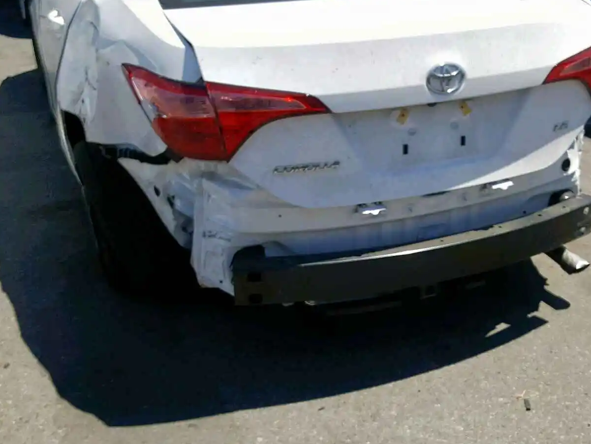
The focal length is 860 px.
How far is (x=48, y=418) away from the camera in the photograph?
2.94 meters

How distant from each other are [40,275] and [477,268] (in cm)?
200

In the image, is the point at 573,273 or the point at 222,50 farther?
the point at 573,273

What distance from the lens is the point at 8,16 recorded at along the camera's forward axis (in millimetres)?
9487

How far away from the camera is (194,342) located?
334 cm

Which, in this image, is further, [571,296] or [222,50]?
[571,296]

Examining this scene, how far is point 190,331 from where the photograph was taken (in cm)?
340

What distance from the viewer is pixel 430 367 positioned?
314 centimetres

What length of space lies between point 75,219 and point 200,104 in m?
2.05

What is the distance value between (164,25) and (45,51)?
1.85 m

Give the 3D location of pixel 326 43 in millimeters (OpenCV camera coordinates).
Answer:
(97, -548, 2625)

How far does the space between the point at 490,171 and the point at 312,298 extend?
2.43 feet

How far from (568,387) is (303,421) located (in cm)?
95

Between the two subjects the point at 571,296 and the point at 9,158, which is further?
the point at 9,158

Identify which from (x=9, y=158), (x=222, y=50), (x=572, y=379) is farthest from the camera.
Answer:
(x=9, y=158)

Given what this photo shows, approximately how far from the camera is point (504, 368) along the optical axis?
3112 mm

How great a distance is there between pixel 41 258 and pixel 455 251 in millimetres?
2079

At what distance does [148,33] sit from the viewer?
2717 millimetres

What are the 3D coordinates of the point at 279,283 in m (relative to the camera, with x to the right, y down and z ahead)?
(-0.05, 0.19, 2.71)

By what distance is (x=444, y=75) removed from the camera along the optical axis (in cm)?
267

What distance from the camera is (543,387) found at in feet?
9.86

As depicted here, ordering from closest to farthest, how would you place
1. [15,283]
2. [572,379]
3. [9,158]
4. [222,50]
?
[222,50], [572,379], [15,283], [9,158]

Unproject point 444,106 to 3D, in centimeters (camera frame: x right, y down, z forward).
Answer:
(48, -37, 276)
